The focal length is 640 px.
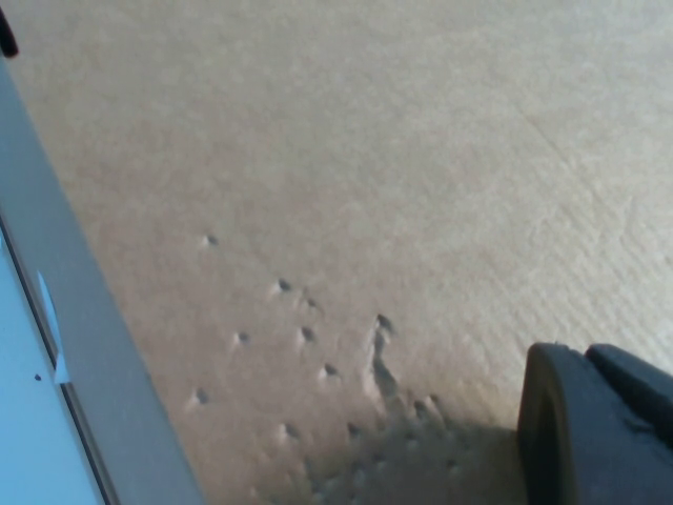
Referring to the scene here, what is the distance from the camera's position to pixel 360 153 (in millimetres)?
143

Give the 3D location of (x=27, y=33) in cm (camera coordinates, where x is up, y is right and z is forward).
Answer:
(4.9, -6.5, 13.8)

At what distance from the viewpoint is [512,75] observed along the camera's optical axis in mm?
172

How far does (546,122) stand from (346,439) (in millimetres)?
103

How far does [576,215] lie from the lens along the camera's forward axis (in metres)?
0.150

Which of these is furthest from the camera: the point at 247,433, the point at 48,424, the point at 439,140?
the point at 48,424

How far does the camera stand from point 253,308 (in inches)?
4.52

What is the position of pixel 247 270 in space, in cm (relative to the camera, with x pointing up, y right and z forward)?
(-0.2, -1.5, 11.9)

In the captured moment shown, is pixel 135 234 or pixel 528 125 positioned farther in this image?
pixel 528 125

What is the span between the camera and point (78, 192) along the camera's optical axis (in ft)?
0.393

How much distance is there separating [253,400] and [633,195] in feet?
0.359

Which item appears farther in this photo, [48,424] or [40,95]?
[48,424]

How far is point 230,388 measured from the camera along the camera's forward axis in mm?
106

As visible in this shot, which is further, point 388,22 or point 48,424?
point 48,424

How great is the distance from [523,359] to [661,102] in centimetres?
10.4

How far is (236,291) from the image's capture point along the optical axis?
11.6cm

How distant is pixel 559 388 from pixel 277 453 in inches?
1.78

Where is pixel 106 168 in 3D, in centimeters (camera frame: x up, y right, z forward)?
(1.8, -4.3, 12.4)

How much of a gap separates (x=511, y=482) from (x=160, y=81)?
4.21 inches

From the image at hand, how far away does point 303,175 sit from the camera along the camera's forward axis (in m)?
0.135

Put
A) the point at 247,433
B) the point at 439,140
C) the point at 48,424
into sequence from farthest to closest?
the point at 48,424, the point at 439,140, the point at 247,433

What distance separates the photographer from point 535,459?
4.22 inches

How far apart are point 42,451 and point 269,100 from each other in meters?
0.290
